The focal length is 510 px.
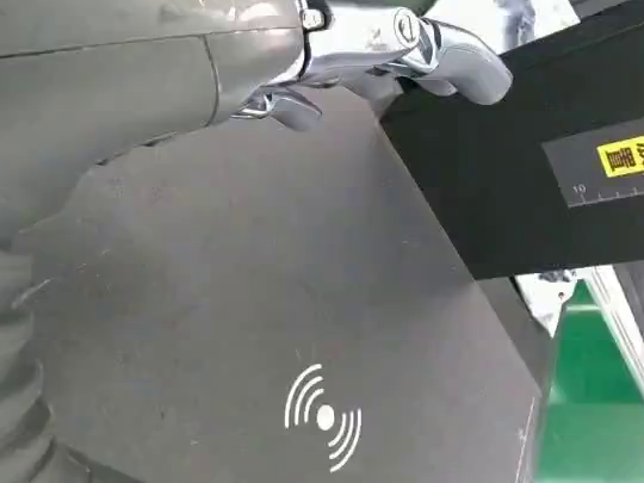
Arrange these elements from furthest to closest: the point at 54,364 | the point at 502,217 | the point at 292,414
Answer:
the point at 502,217 > the point at 292,414 > the point at 54,364

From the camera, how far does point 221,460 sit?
0.626 feet

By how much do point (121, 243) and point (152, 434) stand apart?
6.3cm

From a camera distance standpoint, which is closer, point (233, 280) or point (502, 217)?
point (233, 280)

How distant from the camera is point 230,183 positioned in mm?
216

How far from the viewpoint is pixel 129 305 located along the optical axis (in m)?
0.177

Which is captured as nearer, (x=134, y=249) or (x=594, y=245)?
(x=134, y=249)

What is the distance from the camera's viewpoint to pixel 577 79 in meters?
0.225

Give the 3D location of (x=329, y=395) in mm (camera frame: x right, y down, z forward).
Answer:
(4, 70, 236)

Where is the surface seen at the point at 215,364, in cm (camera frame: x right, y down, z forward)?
(-3.9, 4.5, 19.6)

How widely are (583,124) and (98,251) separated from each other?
21.9cm

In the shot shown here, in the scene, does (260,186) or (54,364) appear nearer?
(54,364)

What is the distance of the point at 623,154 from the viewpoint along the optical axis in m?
0.236

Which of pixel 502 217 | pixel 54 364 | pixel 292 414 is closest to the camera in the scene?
pixel 54 364

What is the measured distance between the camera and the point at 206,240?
0.664 feet

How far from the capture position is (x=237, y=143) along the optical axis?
0.729ft

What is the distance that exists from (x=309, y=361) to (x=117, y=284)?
0.300 ft

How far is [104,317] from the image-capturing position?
17.0 cm

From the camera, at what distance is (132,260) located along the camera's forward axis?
0.180 meters

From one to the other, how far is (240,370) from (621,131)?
0.205 meters

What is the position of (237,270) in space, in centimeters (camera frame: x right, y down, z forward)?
(-3.3, 1.1, 21.1)

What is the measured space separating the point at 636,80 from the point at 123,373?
237mm

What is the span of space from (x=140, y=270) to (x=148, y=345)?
0.083ft
